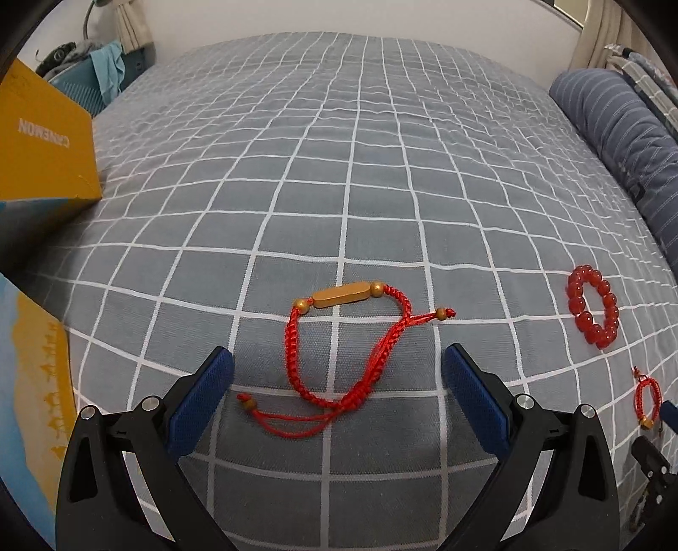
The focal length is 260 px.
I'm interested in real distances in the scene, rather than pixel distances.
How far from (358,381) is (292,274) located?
2.52 inches

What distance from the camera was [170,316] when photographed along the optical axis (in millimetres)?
116

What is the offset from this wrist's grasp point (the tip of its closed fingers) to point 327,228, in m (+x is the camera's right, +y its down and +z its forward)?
(-0.006, -0.065, 0.025)

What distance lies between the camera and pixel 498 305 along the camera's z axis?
0.127m

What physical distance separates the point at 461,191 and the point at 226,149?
0.719ft

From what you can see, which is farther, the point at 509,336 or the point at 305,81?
the point at 305,81

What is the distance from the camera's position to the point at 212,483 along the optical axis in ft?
0.243

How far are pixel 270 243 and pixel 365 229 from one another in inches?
2.27

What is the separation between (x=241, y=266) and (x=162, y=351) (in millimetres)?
64

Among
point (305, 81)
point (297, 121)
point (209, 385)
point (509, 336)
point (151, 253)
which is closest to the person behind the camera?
point (209, 385)

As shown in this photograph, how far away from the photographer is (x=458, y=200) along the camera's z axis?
182 mm

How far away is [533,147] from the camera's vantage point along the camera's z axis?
0.289m

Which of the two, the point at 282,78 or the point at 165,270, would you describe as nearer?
the point at 165,270

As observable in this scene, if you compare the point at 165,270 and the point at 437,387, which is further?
the point at 165,270

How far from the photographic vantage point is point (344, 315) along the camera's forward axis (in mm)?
124

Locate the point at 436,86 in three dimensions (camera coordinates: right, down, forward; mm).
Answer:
(198, -383, 389)

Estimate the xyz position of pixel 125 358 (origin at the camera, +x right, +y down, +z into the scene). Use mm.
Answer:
(-112, 42, 99)

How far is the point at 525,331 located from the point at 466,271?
0.051 m

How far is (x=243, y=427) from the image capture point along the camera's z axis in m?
0.091

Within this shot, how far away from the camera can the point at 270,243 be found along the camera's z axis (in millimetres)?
147

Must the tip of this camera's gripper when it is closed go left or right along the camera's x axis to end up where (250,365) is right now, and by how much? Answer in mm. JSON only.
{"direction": "left", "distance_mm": 39}

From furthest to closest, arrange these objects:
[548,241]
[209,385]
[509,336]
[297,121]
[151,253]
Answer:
[297,121] → [548,241] → [151,253] → [509,336] → [209,385]

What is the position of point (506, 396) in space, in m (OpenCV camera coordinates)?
(0.056, 0.039, 0.066)

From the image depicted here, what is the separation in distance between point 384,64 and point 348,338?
0.629 metres

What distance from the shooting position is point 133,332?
10.8cm

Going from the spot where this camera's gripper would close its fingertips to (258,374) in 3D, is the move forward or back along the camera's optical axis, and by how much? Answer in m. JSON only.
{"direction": "back", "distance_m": 0.025}

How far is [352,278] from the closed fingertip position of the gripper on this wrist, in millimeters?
36
